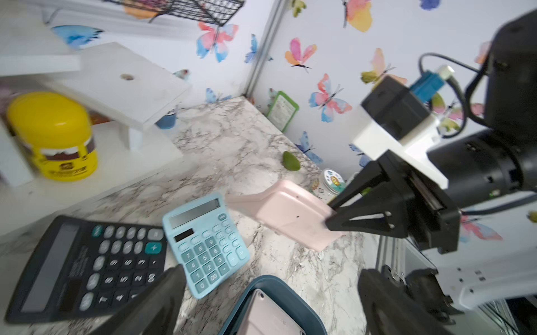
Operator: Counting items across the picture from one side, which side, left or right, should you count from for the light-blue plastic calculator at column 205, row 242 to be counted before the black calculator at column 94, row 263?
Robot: Right
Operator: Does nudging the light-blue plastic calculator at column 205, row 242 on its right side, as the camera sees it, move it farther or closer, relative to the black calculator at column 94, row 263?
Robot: Closer
